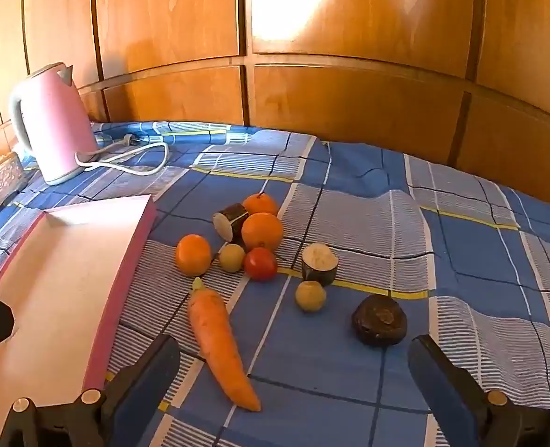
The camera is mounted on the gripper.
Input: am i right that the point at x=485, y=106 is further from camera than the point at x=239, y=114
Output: No.
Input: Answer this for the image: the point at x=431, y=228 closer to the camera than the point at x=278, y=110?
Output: Yes.
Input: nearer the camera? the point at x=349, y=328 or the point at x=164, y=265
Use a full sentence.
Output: Comparing the point at x=349, y=328 and the point at x=164, y=265, the smaller distance from the camera belongs to the point at x=349, y=328.
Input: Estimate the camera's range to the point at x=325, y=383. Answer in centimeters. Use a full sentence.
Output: The camera depth at the point at x=325, y=383 is 17.3 cm.
